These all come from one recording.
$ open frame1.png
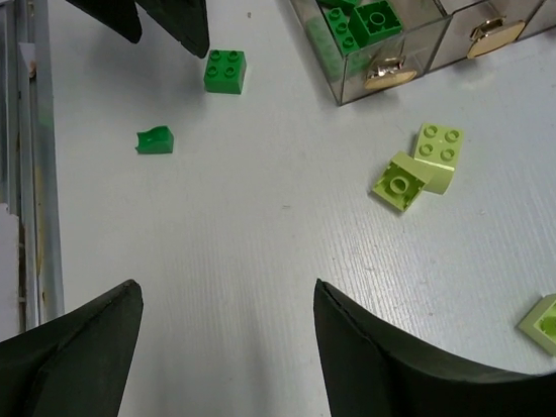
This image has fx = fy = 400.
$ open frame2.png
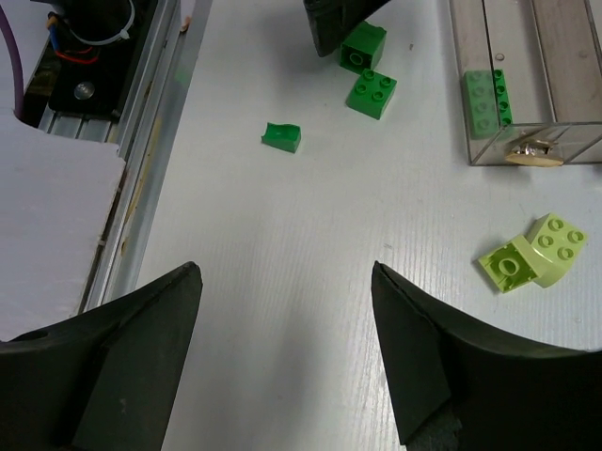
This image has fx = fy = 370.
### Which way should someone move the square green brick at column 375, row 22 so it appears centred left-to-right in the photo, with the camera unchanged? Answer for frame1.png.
left

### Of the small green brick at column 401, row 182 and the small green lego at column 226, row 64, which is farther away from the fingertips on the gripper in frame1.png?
the small green lego

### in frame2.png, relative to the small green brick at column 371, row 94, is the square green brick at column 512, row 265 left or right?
right

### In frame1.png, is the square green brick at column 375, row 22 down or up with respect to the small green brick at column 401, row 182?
up

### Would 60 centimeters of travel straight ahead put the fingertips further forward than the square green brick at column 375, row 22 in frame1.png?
yes

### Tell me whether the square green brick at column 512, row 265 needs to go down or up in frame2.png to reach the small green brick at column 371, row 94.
up

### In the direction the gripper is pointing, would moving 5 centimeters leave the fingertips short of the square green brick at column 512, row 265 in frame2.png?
yes

